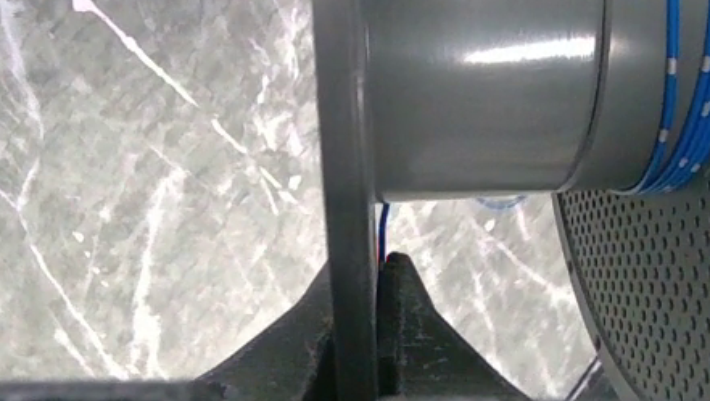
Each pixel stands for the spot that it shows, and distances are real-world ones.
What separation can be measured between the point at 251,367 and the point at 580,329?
0.468 meters

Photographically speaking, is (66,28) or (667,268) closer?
(667,268)

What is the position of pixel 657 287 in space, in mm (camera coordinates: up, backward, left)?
(-20, -155, -70)

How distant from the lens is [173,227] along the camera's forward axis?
1.393 ft

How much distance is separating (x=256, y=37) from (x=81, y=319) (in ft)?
0.646

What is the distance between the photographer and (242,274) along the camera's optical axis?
436 millimetres

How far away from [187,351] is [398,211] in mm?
159

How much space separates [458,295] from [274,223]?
5.41 inches

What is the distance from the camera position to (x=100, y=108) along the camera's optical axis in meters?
0.413

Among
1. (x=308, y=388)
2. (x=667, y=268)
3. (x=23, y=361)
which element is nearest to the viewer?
(x=308, y=388)

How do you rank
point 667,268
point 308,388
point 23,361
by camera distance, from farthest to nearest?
1. point 23,361
2. point 667,268
3. point 308,388

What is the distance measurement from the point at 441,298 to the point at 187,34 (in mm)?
238

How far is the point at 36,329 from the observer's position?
402mm

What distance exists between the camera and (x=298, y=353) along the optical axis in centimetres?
9.0

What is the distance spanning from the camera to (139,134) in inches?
16.51

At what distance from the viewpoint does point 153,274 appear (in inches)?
16.57

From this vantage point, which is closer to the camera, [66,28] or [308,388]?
[308,388]

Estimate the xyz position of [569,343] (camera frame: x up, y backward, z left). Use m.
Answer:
(-0.106, -0.507, -0.159)

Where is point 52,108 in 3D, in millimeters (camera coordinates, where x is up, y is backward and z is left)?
(52, -405, 171)

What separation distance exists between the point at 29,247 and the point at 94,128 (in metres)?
0.075

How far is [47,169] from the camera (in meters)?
0.405

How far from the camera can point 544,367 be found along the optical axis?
19.70 inches
